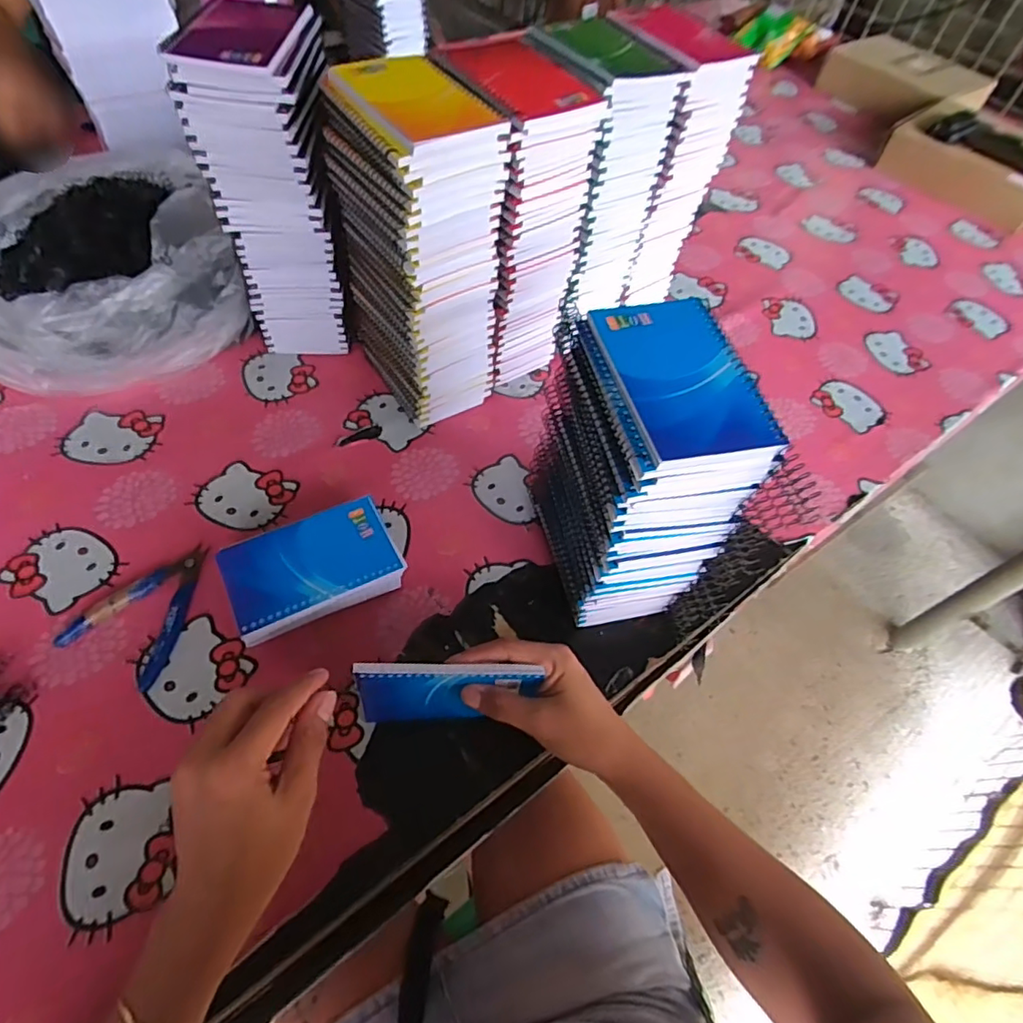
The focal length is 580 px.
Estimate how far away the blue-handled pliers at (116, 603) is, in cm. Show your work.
Edge pixels: (205, 552), (137, 682)
Physical size across the view ≈ 12.0 cm
Apparent size = √((205 - 137)² + (682 - 552)²) = 147 px
Depth = focal length × physical size / apparent size = 580 × 12.0 / 147 = 47.3 cm
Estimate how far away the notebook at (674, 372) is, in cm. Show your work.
Edge pixels: (589, 313), (785, 444)
Physical size across the view ≈ 14.5 cm
Apparent size = √((785 - 589)² + (444 - 313)²) = 236 px
Depth = focal length × physical size / apparent size = 580 × 14.5 / 236 = 35.6 cm
